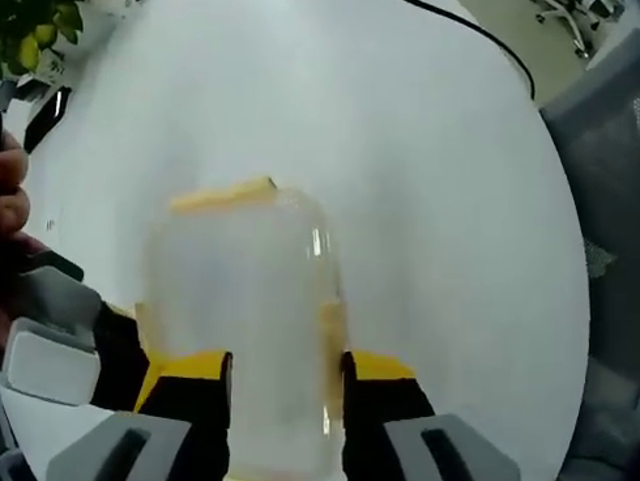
1. Between the point at x=310, y=464 and the point at x=489, y=299, what's the distance?
A: 7.7 inches
B: 2.1 inches
C: 4.0 inches
A
2. How far does the point at x=310, y=464 lie from the point of view of this shot?
A: 0.7 inches
B: 7.1 inches
C: 1.6 inches
D: 3.3 inches
B
3. The point at x=207, y=364 is less than 8 inches from camera, true?
A: Yes
B: No
A
4. What distance separates the point at x=274, y=305 from the camera?
A: 7.8 inches
B: 13.9 inches
C: 43.9 inches
D: 24.7 inches
A
